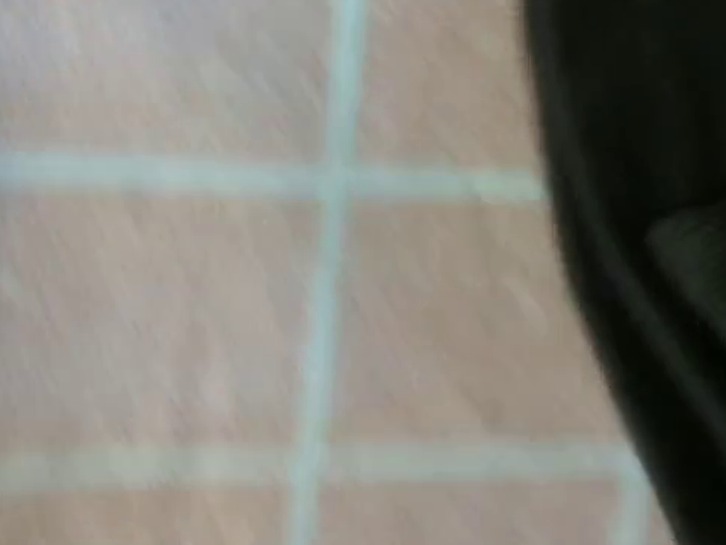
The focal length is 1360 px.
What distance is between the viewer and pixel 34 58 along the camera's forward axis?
0.16 meters

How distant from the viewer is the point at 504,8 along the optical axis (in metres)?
0.17

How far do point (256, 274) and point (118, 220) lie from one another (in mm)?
18

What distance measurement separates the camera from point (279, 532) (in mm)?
182

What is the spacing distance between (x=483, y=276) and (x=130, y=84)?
0.05 meters

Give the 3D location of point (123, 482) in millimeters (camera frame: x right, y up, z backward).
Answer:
(-30, -26, -177)

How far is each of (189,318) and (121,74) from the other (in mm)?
31

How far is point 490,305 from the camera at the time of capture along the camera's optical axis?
0.585ft

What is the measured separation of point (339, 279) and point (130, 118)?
0.03 m

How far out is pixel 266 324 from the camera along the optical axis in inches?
6.84

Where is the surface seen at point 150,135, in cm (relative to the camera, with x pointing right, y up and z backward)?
(-2.5, 1.6, -16.6)

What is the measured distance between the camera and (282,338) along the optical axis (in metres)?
0.17

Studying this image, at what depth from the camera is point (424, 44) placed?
0.549ft

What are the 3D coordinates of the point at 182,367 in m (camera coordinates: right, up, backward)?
(-0.023, -0.012, -0.174)

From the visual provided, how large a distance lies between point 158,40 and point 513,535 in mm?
82

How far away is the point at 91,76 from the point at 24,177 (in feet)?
0.05

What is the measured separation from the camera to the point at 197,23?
163mm

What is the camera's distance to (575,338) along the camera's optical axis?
0.18m
